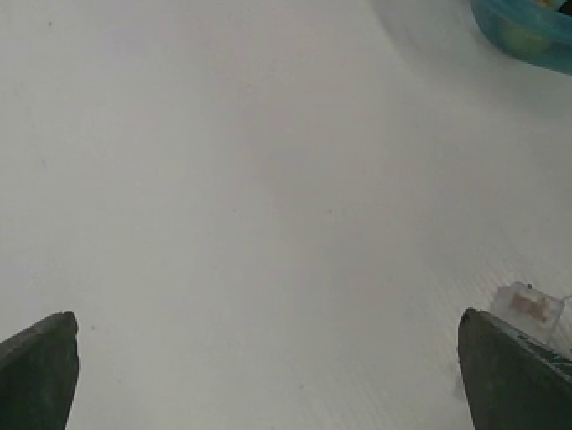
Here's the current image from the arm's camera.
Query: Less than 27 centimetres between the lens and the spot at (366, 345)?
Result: No
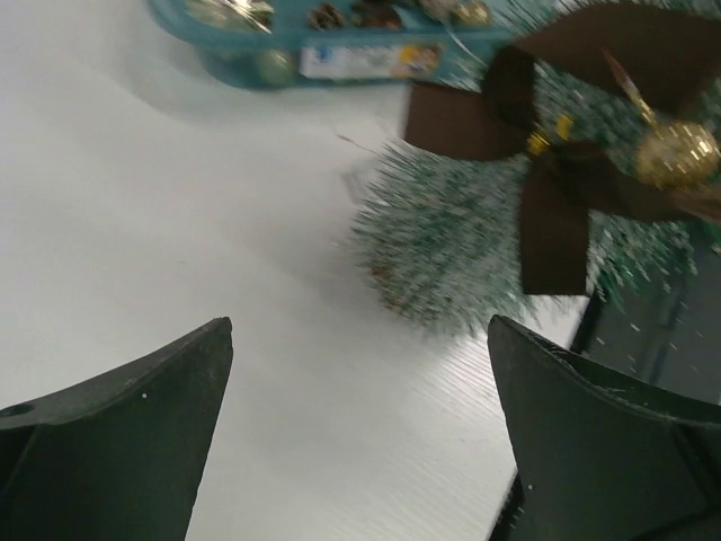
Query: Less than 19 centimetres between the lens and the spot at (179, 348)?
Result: Yes
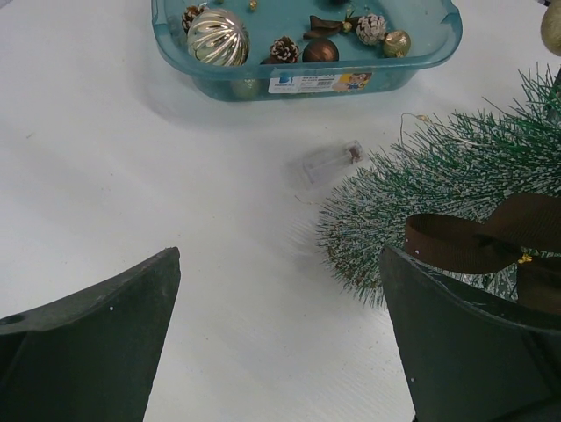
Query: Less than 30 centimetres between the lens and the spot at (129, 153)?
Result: No
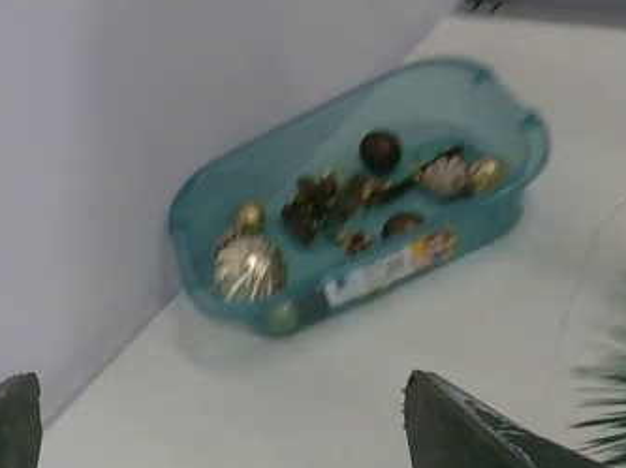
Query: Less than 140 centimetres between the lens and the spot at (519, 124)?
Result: Yes
